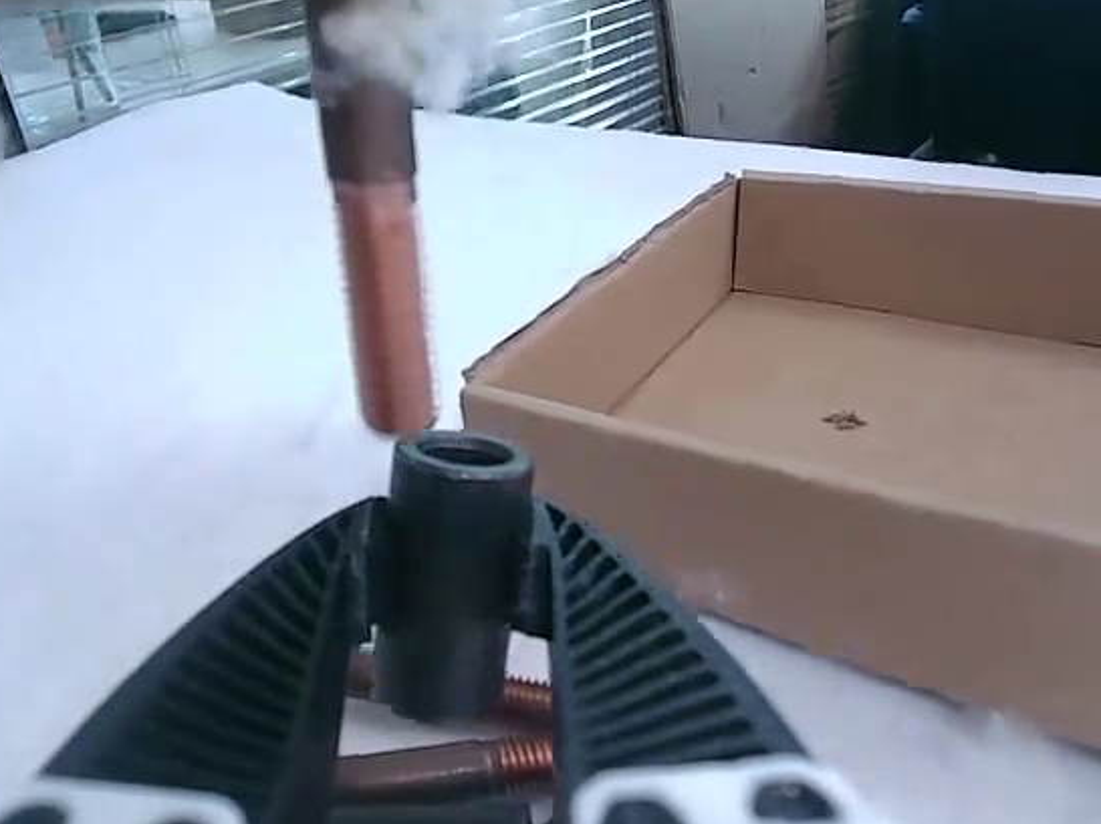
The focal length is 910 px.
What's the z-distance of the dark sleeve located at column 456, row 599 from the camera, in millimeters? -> About 117 millimeters.
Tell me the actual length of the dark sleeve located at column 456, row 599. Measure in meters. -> I'd say 0.039 meters.
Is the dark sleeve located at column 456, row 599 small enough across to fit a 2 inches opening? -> Yes
